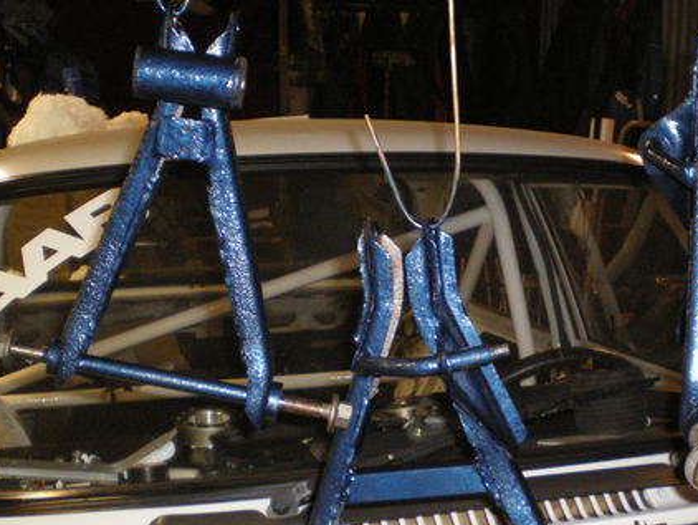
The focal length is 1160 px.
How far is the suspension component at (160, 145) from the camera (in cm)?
89.9
